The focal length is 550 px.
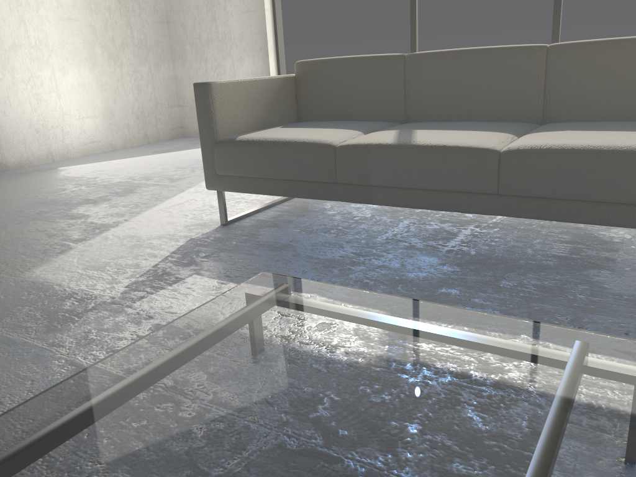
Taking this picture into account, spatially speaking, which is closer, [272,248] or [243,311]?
[243,311]

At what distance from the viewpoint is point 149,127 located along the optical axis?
5282 mm

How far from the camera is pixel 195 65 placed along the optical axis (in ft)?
17.3

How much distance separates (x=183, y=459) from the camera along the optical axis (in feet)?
2.18

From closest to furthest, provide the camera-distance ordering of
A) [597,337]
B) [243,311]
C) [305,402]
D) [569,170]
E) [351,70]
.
[305,402]
[597,337]
[243,311]
[569,170]
[351,70]

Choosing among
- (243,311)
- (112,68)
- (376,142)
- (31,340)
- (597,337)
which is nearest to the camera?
(597,337)

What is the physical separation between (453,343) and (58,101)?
446 centimetres

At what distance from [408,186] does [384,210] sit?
62cm

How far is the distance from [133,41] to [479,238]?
4188mm

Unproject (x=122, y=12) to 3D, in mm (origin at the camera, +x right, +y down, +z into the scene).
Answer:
(-1733, -2003, 4887)

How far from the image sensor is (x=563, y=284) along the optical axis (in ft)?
5.09

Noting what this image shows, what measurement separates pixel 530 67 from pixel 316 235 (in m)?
1.02

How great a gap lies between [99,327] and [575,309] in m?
1.24

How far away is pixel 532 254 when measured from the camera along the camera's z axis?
179 cm

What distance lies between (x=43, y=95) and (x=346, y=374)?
173 inches

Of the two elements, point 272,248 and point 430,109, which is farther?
point 430,109

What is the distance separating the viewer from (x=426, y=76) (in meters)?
2.29

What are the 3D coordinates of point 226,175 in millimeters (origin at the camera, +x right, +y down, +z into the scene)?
(-375, -258, 2257)

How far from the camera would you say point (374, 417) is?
720mm

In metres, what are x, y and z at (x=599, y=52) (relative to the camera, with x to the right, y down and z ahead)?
(0.99, -0.65, 1.93)

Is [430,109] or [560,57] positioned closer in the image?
[560,57]

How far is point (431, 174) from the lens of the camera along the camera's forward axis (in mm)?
1753

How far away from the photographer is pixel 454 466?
626 millimetres
